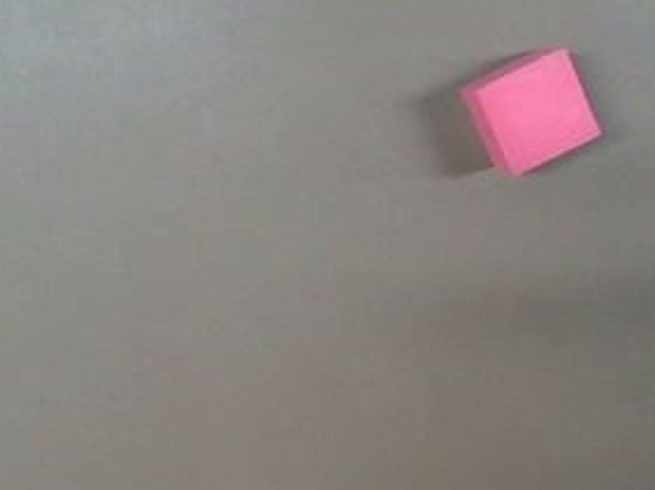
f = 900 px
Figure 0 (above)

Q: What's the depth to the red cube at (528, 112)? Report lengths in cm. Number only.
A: 55.4
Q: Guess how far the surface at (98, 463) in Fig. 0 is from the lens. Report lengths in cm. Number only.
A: 66.2
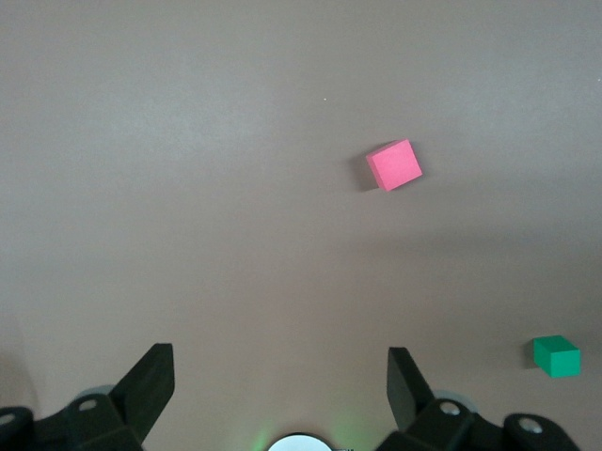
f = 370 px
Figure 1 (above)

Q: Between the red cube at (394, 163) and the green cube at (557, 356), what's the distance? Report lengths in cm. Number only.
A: 44.6
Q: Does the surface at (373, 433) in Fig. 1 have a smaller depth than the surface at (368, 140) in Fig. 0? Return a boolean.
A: false
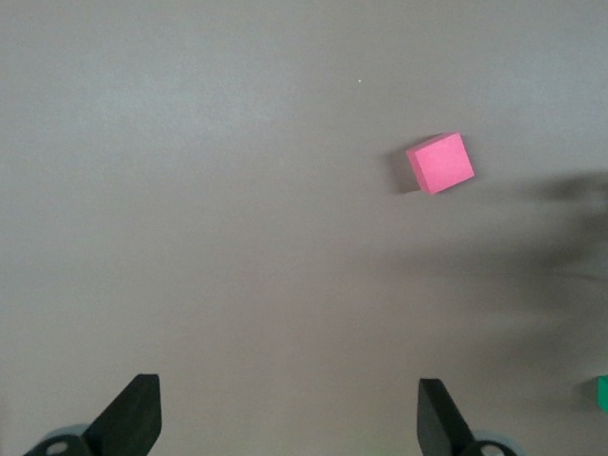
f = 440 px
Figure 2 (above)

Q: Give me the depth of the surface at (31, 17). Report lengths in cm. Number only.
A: 59.4
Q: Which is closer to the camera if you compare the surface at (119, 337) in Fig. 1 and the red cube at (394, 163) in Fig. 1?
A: red cube at (394, 163) in Fig. 1
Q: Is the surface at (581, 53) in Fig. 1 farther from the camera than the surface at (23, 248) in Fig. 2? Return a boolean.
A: false
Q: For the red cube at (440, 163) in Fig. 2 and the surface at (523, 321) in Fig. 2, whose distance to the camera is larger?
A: surface at (523, 321) in Fig. 2
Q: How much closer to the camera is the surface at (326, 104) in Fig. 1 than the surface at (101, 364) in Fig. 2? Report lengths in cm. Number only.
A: 10.4
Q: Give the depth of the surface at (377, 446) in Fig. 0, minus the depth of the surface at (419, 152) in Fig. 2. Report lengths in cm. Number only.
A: 11.4
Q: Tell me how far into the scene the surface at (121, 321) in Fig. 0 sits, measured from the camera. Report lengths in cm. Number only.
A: 64.1
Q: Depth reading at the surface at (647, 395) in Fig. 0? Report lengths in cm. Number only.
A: 65.2
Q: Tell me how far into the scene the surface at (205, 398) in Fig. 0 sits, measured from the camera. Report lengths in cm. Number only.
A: 65.2
